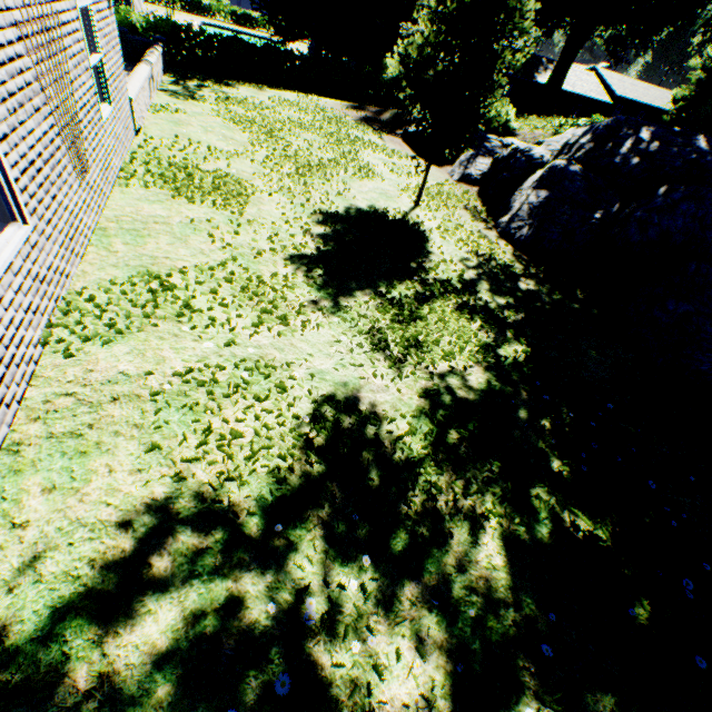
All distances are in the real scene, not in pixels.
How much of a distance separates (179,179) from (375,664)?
8642mm

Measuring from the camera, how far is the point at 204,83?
574 inches

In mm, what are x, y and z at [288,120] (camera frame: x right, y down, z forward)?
(-2610, -9124, 13805)

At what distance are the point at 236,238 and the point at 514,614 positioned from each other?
6321 mm

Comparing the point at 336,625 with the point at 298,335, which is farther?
the point at 298,335

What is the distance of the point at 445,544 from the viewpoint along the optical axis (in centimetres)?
334

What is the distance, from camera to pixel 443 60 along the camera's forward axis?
7418 millimetres

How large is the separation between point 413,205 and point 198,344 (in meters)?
7.87

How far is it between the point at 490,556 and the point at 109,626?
3.01 meters

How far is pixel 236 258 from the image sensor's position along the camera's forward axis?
18.1ft

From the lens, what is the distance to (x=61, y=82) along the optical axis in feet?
14.9

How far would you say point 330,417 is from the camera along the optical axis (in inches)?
161

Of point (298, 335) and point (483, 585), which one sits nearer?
point (483, 585)

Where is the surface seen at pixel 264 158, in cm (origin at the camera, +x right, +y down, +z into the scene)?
(-255, -548, 988)

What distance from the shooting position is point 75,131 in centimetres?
490

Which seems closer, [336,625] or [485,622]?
[336,625]

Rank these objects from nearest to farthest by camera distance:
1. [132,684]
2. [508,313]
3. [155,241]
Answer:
[132,684] → [155,241] → [508,313]

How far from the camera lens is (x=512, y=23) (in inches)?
284

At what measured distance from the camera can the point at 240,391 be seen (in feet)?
12.5

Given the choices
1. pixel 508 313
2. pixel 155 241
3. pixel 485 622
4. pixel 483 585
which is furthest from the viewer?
pixel 508 313

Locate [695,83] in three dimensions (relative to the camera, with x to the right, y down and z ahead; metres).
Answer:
(48.60, -38.90, 50.91)

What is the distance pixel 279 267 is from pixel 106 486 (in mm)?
4154

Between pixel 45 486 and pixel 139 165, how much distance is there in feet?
23.7
